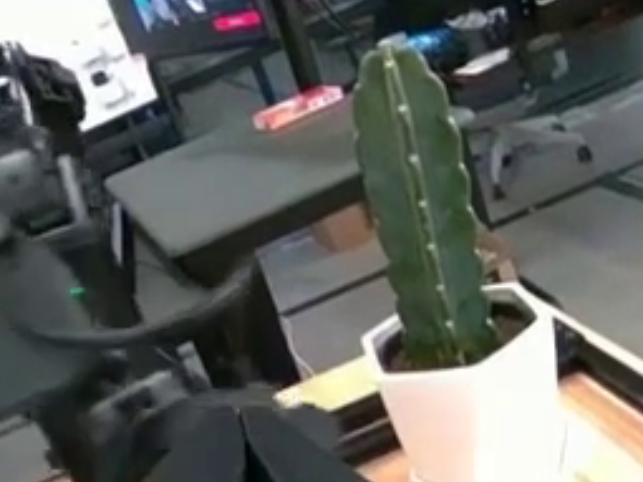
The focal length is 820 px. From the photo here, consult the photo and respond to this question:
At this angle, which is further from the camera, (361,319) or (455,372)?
(361,319)

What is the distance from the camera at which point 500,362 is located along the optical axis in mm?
584

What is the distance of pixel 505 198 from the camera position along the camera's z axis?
3647 millimetres

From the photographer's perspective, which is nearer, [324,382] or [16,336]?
[16,336]

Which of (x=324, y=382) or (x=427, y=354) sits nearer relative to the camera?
(x=427, y=354)

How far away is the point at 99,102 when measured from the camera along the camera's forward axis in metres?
3.150

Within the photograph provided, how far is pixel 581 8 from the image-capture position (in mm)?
2387

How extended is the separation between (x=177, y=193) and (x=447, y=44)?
5.227 ft

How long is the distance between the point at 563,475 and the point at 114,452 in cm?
43.2

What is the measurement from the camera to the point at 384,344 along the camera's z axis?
66.6 centimetres

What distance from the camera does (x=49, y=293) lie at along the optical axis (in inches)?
13.26

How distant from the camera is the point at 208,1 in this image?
115.7 centimetres

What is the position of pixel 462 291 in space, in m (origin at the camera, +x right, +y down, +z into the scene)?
(0.098, 0.038, 0.616)

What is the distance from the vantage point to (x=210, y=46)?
1.216 m

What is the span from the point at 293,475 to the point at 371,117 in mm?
525

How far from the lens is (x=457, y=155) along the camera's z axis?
0.599 meters

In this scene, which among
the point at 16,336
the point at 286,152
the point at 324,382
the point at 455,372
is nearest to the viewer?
the point at 16,336

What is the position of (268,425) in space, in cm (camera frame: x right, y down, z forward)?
(-0.6, 2.2, 9.5)

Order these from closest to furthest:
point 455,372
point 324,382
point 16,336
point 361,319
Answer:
1. point 16,336
2. point 455,372
3. point 324,382
4. point 361,319

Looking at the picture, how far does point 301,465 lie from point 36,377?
271mm

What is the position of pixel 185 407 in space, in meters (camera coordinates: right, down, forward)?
(-0.057, 0.070, 0.334)

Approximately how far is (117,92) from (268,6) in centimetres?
223.4

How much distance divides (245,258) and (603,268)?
2005mm
